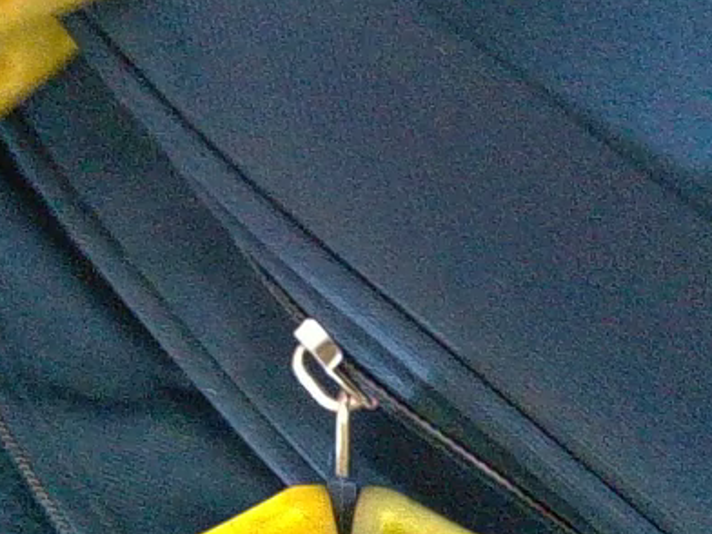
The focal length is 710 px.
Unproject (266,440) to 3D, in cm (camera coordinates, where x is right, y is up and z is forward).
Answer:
(-1.4, -2.8, 11.3)

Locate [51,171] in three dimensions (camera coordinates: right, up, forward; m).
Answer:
(-0.051, 0.016, 0.117)

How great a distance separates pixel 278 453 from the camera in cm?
11.2

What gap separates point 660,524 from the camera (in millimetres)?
81

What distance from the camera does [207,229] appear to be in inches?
4.39

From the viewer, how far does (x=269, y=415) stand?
112 mm

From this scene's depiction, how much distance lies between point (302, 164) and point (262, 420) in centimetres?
4.5

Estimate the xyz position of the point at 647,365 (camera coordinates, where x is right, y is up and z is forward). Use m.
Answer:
(0.033, -0.011, 0.081)

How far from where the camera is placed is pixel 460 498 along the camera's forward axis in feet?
0.342

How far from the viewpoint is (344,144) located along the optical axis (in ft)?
0.285

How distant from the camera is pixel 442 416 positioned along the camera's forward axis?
92 mm

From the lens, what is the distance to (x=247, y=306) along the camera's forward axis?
0.111m

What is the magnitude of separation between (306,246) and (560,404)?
3.6cm

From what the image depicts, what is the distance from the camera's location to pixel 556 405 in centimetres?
8.2
